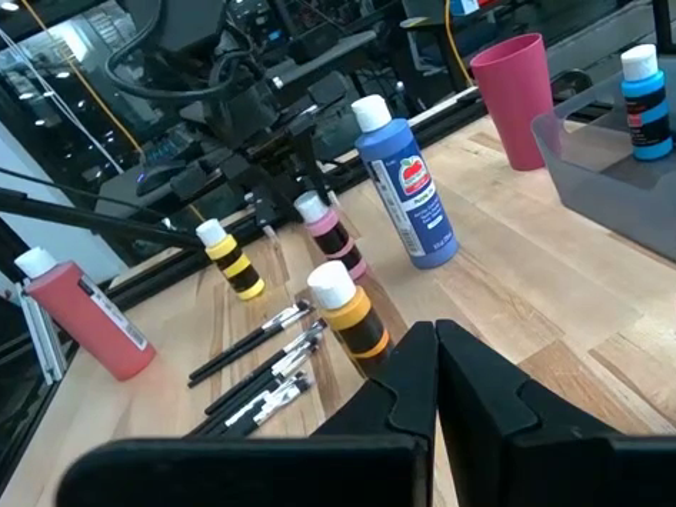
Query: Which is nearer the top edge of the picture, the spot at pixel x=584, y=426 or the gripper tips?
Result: The gripper tips
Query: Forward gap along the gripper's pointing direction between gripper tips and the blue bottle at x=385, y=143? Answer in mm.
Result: 298 mm
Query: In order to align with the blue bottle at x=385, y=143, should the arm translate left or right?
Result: Left
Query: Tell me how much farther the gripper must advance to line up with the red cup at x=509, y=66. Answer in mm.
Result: 404 mm
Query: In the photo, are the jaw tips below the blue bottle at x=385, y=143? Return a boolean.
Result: True
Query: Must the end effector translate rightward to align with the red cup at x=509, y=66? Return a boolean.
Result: True
